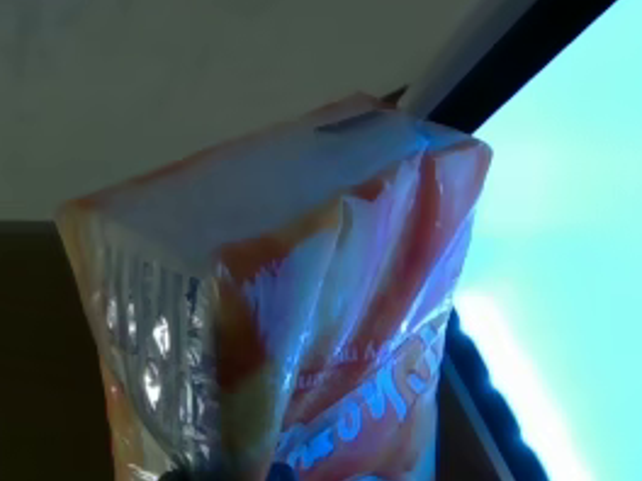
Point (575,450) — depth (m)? ~0.119 meters
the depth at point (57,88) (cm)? ~29.2 centimeters
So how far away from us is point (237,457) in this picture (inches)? ~3.3 inches
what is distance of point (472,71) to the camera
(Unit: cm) ~11.1 centimeters
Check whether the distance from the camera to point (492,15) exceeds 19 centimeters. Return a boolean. False
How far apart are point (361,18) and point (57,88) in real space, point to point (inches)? ~5.0 inches
